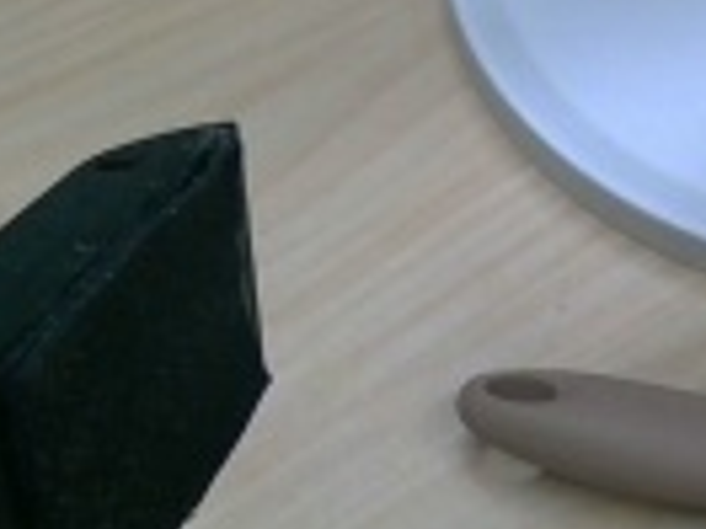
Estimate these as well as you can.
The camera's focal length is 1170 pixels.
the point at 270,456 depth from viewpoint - 241 millimeters
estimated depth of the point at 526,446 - 220 millimeters
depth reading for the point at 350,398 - 245 millimeters
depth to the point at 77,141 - 289 millimeters
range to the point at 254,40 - 300 millimeters
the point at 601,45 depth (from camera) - 273 millimeters
